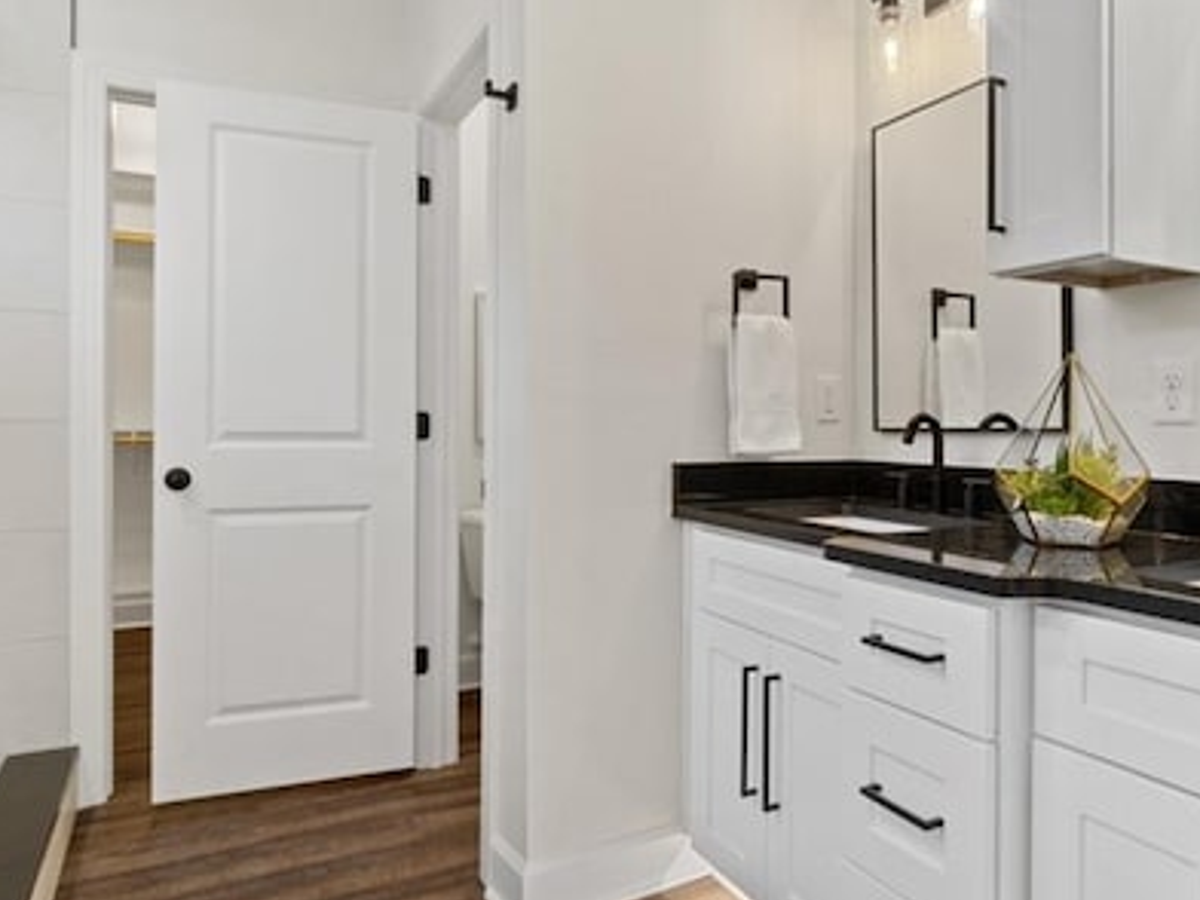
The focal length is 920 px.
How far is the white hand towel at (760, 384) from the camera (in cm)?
220.5
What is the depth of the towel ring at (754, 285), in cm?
226.2
